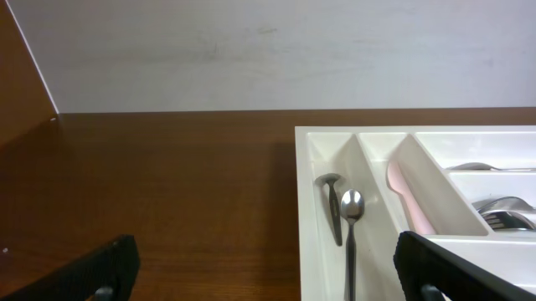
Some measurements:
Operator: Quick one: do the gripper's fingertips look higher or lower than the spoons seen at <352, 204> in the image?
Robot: Lower
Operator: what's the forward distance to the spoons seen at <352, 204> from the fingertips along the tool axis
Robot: 193mm
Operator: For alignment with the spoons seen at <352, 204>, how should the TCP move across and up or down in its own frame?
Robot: Right by 99mm / down by 128mm
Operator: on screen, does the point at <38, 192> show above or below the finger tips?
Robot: Above
